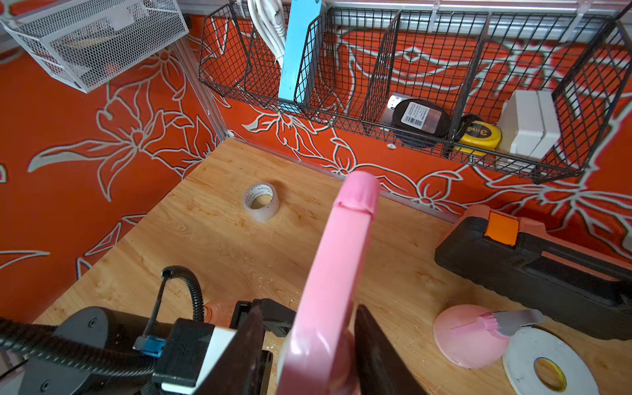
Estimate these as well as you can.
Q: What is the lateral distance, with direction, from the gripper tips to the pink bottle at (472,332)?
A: Right 20.9 centimeters.
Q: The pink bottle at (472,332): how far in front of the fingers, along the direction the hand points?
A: ~11.8 centimeters.
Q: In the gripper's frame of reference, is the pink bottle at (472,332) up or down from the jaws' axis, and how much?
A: Down 18.9 centimeters.
